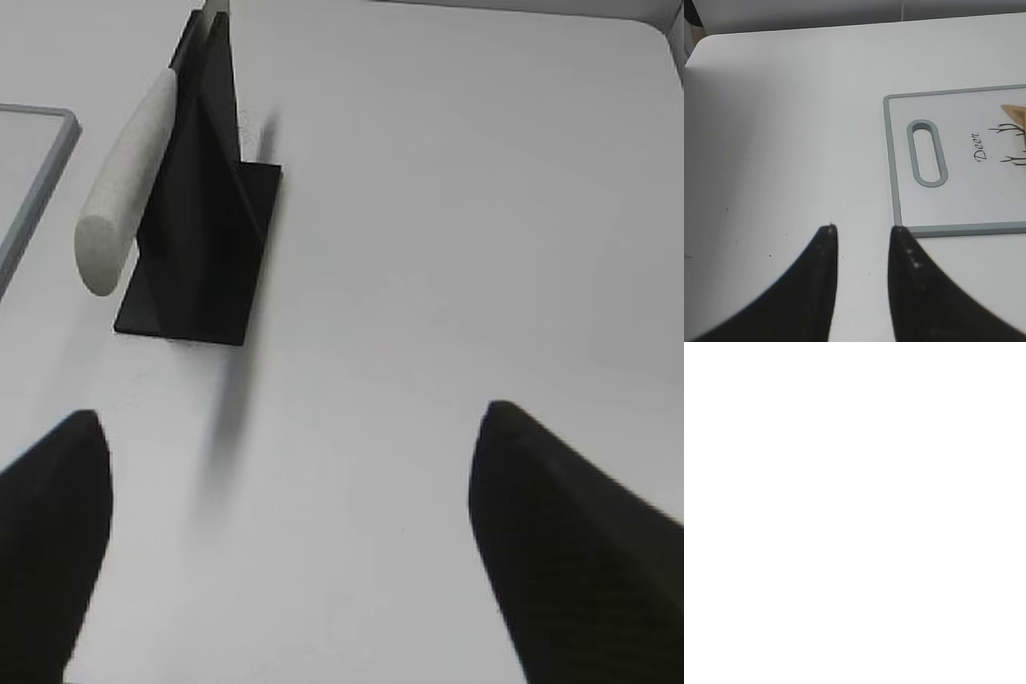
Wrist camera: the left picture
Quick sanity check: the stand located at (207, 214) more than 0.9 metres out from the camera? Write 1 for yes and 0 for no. 0
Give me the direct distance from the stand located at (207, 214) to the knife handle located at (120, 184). approximately 0.131 metres
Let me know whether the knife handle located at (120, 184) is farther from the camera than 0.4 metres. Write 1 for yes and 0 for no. 0
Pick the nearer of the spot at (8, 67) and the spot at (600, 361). the spot at (600, 361)
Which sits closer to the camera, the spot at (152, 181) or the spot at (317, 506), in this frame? the spot at (152, 181)
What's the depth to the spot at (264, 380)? approximately 0.395 metres
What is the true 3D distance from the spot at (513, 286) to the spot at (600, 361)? approximately 0.068 metres
